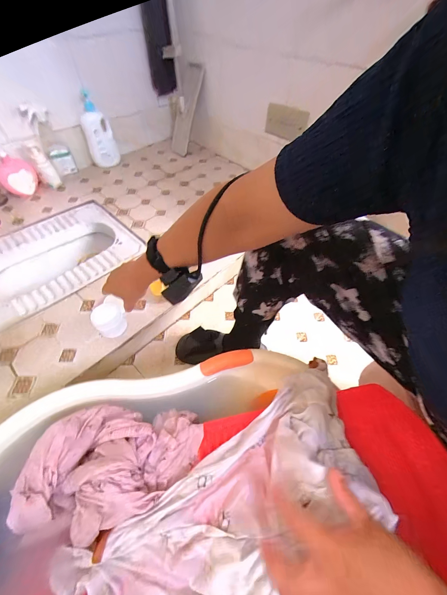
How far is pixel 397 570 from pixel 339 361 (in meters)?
0.494

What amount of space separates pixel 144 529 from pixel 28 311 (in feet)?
1.872

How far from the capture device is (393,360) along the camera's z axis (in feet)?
1.119

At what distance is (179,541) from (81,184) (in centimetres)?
121.8

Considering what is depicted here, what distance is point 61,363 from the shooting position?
1.785ft

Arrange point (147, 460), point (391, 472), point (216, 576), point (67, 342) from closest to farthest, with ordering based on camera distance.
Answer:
point (216, 576) < point (391, 472) < point (147, 460) < point (67, 342)

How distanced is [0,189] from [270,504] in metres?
1.246

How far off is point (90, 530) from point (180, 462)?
125 millimetres

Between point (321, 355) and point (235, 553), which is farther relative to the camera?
point (321, 355)

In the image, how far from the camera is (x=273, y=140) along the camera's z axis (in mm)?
999

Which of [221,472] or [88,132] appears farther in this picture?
[88,132]

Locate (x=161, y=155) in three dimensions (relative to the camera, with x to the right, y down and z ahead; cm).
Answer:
(-30.7, -70.7, 116.4)

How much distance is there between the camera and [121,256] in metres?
0.760

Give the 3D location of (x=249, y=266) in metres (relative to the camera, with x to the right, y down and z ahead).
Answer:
(0.049, -0.057, 0.434)

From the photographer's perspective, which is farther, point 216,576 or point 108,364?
point 108,364

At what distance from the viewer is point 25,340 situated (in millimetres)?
575

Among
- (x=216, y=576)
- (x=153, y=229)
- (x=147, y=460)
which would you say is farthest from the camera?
(x=153, y=229)

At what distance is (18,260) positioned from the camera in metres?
0.760

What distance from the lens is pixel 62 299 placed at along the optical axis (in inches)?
25.69

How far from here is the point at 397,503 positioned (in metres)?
0.285

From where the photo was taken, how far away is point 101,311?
0.568m

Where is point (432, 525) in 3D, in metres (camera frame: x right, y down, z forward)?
(0.241, 0.263, 0.270)

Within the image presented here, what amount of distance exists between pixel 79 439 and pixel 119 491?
0.371 ft
